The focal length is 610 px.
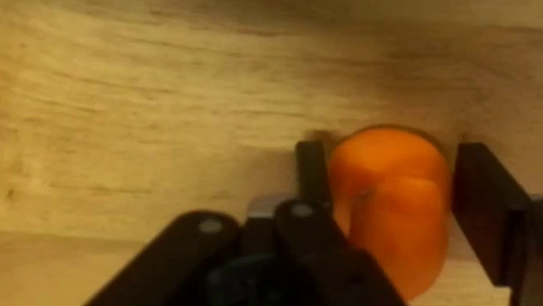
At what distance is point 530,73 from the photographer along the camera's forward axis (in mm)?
170

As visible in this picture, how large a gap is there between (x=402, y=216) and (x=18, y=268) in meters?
0.132

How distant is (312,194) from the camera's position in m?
0.135

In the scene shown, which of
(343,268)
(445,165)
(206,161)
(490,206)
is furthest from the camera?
(206,161)

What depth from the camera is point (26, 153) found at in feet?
0.636

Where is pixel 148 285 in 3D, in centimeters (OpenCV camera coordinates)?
(-2.0, 2.2, 10.2)

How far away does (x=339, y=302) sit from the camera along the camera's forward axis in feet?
0.299

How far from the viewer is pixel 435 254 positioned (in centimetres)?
15.7

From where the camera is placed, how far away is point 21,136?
19.2 cm

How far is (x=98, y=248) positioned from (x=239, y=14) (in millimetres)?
91

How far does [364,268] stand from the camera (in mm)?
100

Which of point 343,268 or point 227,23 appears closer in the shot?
point 343,268

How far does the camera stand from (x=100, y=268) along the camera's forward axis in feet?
0.673

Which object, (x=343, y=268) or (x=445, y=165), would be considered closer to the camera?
(x=343, y=268)

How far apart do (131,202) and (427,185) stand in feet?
0.308

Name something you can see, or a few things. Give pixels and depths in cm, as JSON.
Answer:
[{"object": "duck", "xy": [401, 214], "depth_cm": 15.3}]

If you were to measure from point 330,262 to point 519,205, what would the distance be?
5.3cm

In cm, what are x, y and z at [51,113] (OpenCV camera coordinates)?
(-6.8, -1.2, 18.8)
